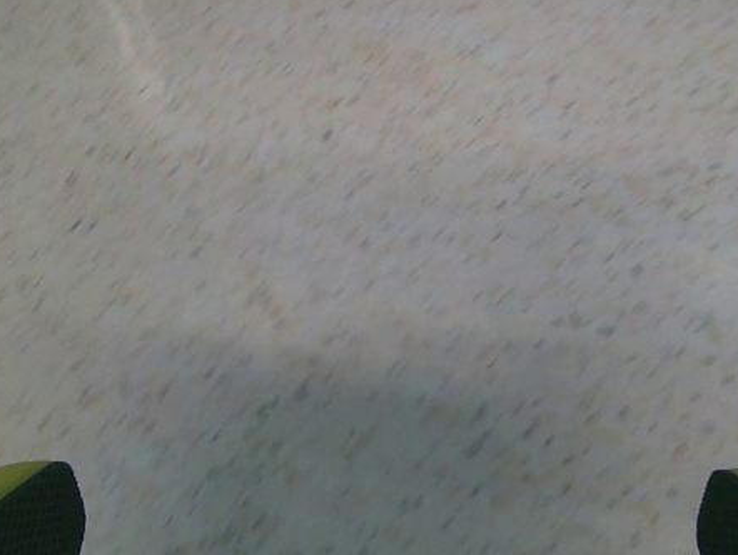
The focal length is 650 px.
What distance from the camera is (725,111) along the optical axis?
243mm

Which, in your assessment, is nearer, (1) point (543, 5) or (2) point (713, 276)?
(2) point (713, 276)

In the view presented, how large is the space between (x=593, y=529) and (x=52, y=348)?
0.575 ft

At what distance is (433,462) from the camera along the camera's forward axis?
7.15 inches

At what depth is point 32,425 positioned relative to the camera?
20.2 cm

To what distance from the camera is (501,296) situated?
0.209m

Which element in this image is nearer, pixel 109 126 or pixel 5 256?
pixel 5 256

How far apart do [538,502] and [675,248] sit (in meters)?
0.098

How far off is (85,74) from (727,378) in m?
0.290

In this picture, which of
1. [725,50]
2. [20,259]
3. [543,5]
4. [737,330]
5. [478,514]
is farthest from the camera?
[543,5]

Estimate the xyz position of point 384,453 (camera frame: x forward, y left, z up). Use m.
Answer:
(0.184, -0.005, -0.050)

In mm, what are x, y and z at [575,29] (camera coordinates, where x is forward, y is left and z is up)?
(280, -91, 109)

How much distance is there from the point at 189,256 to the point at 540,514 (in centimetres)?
14.4

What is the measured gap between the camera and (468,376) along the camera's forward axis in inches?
7.67

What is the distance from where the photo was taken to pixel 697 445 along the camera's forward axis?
176 millimetres

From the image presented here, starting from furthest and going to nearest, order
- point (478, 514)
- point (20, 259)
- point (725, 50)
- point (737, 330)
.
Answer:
point (725, 50)
point (20, 259)
point (737, 330)
point (478, 514)

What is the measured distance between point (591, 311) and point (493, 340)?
1.28 inches

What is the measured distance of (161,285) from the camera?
22.7cm

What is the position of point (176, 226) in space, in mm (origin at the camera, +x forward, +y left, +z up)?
(242, 72, 19)

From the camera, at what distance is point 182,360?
209 mm

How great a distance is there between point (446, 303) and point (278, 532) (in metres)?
0.085

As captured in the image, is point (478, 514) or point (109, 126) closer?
point (478, 514)

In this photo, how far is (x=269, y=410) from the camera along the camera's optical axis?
0.196 m
